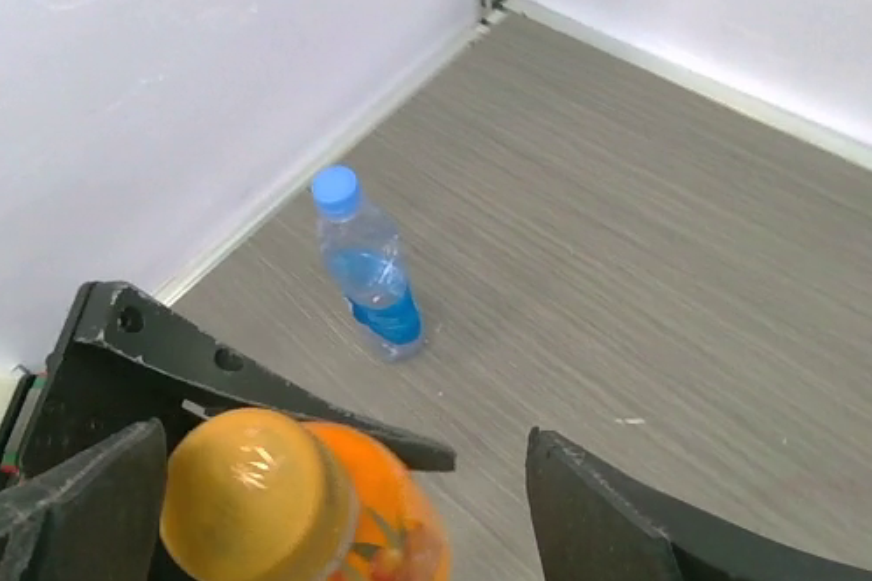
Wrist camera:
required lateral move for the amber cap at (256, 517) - left
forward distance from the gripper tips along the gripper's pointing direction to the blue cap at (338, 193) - 29.7 centimetres
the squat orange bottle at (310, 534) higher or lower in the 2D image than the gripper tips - lower
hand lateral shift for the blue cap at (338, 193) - left: 1.1 centimetres
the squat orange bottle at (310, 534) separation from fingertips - 2.2 centimetres
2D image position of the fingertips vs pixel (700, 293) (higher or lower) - lower
